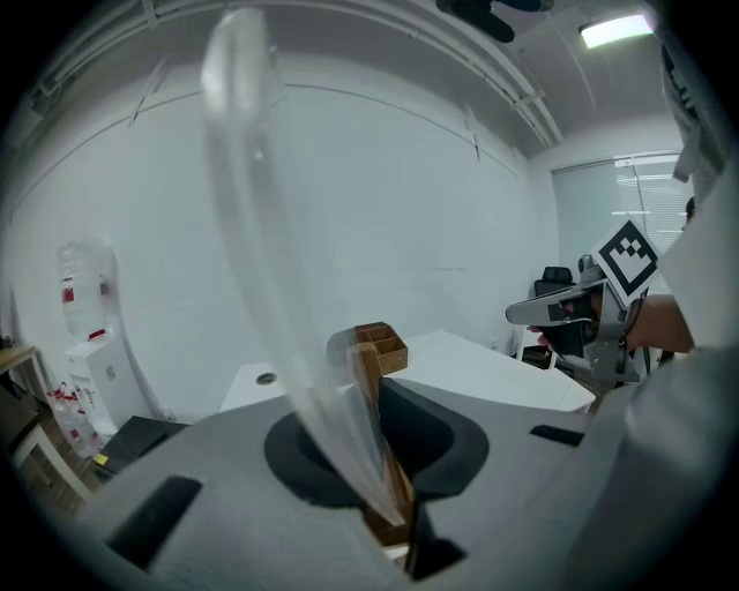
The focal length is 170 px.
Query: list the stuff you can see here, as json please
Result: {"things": ["water dispenser", "plastic bottles", "white table", "wooden box with compartments", "clear see-through item", "handheld device with a square marker", "person's arm", "black office chair", "ceiling light", "window blinds", "white wall"]}
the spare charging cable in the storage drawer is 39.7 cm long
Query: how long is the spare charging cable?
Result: the spare charging cable is 39.7 cm long.
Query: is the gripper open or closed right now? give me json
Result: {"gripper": "closed on a clear, see-through item"}
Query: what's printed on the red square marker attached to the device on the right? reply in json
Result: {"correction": "the marker isn't red, it's black and white", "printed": "a blocky black and white pattern"}
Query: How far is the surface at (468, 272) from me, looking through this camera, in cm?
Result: 118.1
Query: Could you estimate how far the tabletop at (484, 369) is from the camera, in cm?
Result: 48.7
